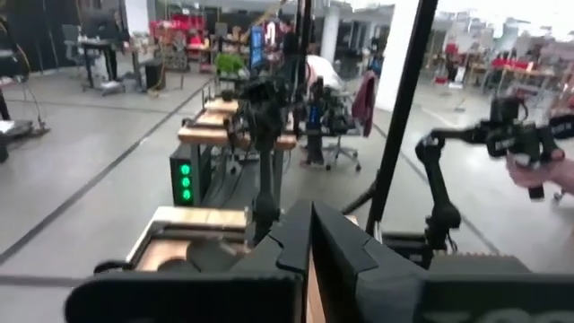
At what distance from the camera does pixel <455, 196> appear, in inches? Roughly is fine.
135 inches
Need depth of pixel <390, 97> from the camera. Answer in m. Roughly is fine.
5.04 metres
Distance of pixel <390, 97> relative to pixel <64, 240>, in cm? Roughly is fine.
481 centimetres
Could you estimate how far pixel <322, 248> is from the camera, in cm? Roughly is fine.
9 centimetres
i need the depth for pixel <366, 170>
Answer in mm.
3749 millimetres
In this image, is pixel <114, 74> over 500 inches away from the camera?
no
